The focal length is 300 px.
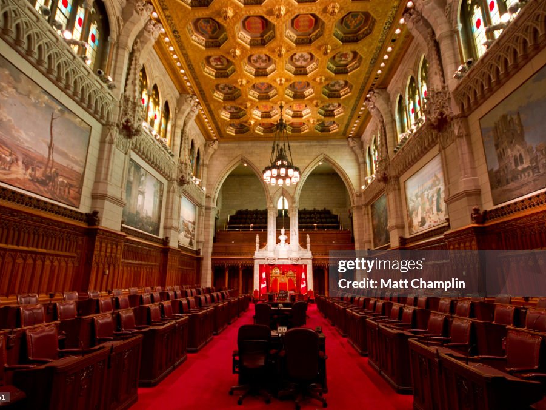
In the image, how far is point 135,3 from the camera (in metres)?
10.1

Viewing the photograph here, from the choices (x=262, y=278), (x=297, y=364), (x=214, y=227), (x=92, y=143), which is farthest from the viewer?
(x=214, y=227)

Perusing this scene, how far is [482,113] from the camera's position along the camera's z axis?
8030 millimetres

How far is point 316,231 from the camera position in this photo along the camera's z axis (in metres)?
22.2

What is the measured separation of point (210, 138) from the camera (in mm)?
20747

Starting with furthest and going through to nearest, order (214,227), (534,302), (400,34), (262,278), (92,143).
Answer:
(214,227)
(262,278)
(400,34)
(92,143)
(534,302)

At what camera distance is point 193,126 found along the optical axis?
59.5 ft

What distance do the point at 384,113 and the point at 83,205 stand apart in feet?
45.3

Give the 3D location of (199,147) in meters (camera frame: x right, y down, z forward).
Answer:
(-4.93, -3.83, 19.80)

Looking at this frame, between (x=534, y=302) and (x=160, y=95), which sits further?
(x=160, y=95)

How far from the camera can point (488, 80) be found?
7.61 metres

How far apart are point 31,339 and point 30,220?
4.81 metres

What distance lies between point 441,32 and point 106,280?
42.3ft

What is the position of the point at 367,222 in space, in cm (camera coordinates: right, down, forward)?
(597, 114, 1885)

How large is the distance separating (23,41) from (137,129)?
4.12 meters

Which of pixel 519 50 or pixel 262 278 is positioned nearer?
pixel 519 50

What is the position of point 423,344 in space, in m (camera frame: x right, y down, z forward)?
(1.83, 1.69, 3.62)

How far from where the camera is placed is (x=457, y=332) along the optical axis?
13.0ft

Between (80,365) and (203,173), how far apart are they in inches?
723

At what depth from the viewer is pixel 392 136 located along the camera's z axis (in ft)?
48.2

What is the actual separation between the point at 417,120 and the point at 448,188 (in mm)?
3641

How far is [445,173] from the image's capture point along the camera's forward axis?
367 inches

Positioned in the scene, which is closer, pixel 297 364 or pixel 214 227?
pixel 297 364
